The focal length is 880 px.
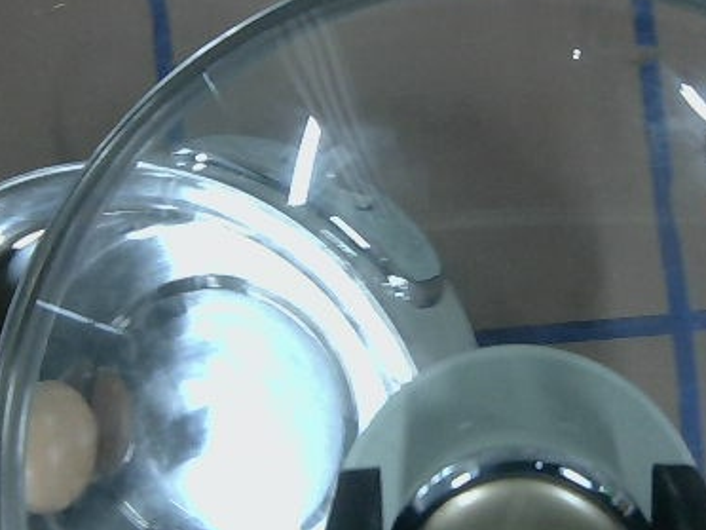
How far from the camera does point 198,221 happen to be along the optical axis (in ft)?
0.823

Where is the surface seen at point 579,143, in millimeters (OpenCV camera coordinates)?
(108, -58, 408)

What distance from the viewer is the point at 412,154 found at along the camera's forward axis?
41.3cm

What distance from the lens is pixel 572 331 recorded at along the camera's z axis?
1.392 feet

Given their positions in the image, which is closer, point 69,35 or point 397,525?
point 397,525

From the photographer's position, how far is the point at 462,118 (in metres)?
0.407

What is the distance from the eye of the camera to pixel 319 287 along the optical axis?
27.6 centimetres

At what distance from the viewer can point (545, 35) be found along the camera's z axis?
393 millimetres

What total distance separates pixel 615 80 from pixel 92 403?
27.1 cm

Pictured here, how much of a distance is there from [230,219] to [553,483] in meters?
0.144

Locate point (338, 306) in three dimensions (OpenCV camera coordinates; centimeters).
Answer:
(-0.4, 1.3, 27.9)

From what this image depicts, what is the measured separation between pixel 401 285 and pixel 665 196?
0.183m

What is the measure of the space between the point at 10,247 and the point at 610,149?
26.5 centimetres

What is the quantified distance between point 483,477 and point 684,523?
3.2cm

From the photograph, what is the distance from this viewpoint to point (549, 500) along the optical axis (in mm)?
135

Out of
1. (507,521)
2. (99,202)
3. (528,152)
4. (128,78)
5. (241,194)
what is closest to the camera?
(507,521)

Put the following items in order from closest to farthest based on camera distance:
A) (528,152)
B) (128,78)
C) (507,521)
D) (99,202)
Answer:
(507,521) → (99,202) → (528,152) → (128,78)

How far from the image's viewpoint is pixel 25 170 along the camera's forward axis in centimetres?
48.4

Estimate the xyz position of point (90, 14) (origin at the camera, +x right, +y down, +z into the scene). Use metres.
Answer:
(-0.136, -0.130, 0.465)

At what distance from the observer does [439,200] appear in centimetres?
42.2

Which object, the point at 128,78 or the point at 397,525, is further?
the point at 128,78

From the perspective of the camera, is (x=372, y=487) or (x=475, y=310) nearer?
(x=372, y=487)

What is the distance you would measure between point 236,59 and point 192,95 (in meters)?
0.014
